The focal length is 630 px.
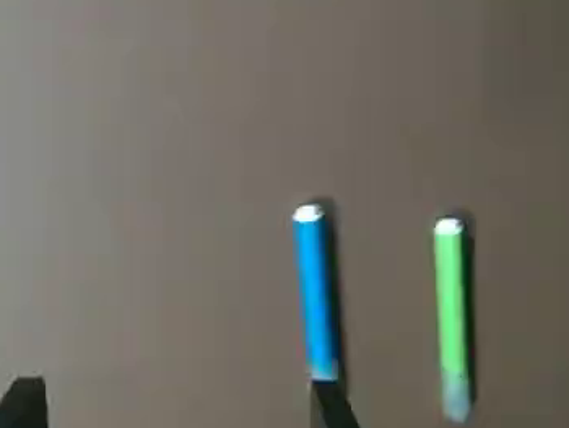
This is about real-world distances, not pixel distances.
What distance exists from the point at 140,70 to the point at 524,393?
1.029ft

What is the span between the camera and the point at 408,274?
0.387m

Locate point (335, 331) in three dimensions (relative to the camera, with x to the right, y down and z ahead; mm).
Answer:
(30, 70, 390)

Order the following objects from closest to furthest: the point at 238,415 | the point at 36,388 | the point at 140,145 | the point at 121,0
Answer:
the point at 36,388
the point at 121,0
the point at 140,145
the point at 238,415

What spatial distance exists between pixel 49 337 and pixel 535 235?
0.294m

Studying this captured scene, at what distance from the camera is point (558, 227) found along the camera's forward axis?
393mm

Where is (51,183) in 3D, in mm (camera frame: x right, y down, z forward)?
(-128, -17, 334)

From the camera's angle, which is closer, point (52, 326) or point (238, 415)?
point (52, 326)

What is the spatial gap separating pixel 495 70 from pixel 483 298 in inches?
5.40

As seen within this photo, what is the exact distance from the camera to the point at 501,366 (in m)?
0.417

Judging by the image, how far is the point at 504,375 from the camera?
42.0 cm

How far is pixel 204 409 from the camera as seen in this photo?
392 millimetres

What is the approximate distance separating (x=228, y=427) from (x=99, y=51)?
24.0 cm

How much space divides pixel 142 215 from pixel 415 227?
158 millimetres

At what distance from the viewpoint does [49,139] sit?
1.071 feet

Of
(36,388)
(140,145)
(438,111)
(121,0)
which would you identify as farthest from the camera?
(438,111)

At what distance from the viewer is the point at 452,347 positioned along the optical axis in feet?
1.324

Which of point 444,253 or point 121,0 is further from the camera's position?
point 444,253

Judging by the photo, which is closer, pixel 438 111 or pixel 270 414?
pixel 438 111

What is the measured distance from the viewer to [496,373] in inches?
16.47

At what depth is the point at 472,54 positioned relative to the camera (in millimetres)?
352

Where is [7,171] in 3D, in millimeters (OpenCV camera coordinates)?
(-151, -23, 328)

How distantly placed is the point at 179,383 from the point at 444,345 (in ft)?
0.539
